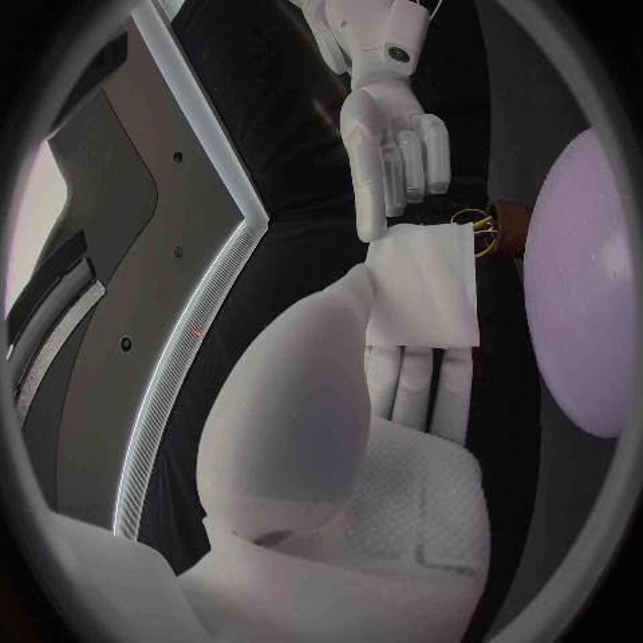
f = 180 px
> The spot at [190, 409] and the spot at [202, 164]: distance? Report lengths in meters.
1.471
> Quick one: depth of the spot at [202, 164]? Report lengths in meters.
1.016
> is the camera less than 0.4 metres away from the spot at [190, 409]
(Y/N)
N
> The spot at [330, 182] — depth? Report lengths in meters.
1.126
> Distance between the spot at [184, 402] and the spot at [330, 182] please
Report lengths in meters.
1.696
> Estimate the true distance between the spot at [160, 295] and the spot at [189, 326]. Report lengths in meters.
0.298
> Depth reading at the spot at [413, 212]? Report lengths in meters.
0.827
